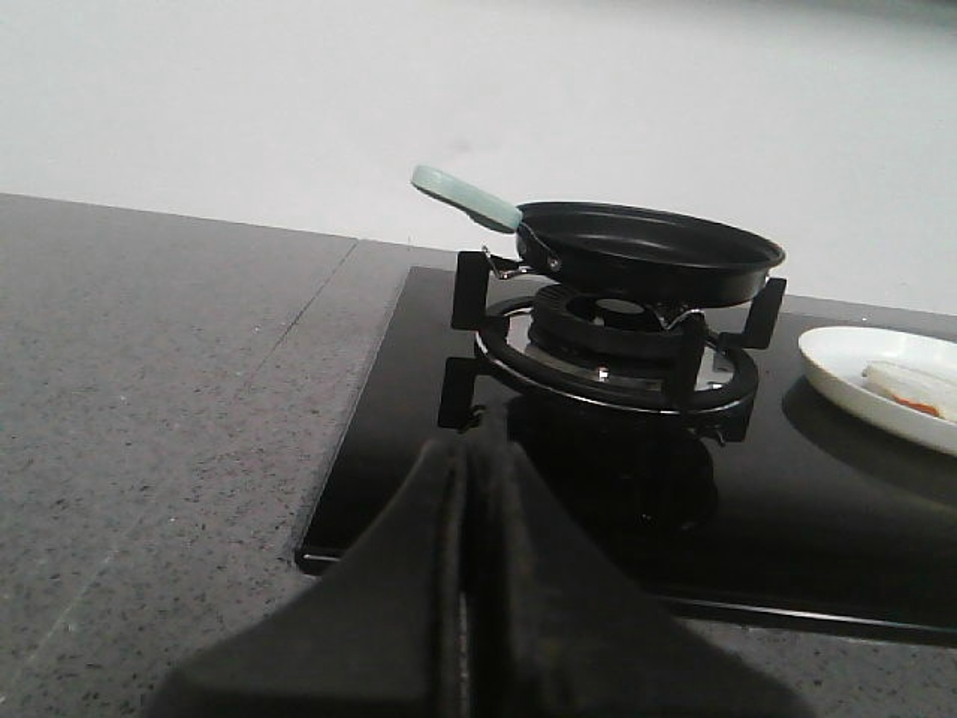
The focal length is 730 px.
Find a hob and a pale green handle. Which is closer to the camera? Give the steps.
Hob: at (397, 464), depth ≈ 31.8 cm
Pale green handle: at (467, 196), depth ≈ 36.0 cm
Depths: 31.8 < 36.0
Closer to the camera: hob
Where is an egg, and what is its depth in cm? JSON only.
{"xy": [912, 383], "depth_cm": 45.9}
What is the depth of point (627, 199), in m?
0.721
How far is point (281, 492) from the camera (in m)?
0.291
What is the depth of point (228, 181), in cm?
71.2
